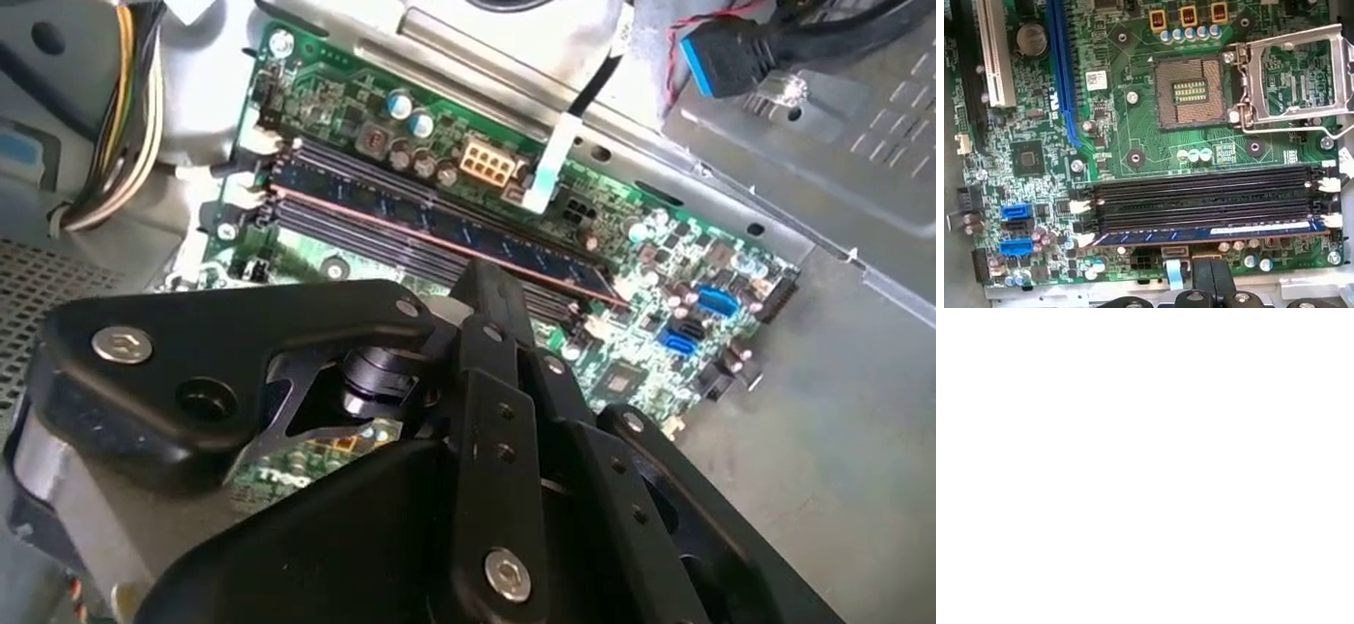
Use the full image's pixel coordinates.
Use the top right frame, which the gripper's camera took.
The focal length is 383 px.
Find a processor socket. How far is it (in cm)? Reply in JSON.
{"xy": [1195, 92], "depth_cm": 23.5}
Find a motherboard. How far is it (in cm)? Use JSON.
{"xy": [1124, 137], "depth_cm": 24.3}
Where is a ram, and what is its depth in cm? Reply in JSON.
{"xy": [1211, 232], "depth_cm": 21.9}
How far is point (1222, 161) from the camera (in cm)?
23.9
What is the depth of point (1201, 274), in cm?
15.0
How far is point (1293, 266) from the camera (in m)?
0.244
